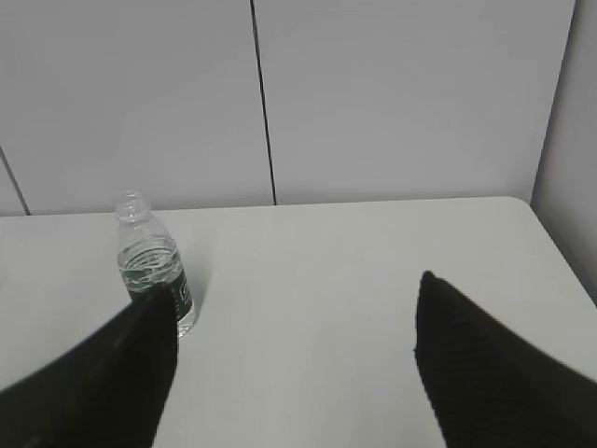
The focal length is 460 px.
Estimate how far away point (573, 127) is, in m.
0.612
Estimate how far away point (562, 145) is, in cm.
64.5
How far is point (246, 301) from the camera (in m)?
0.566
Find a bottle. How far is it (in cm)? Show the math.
Position in the image: (149, 265)
Edge pixels: (121, 274), (179, 255)
Span in the image = √((179 − 121)² + (274 − 255)²) = 61 px
Real span ≈ 5.9 cm
Distance = focal length × real span ÷ span in the image = 460 × 5.9 ÷ 61 = 44.5 cm
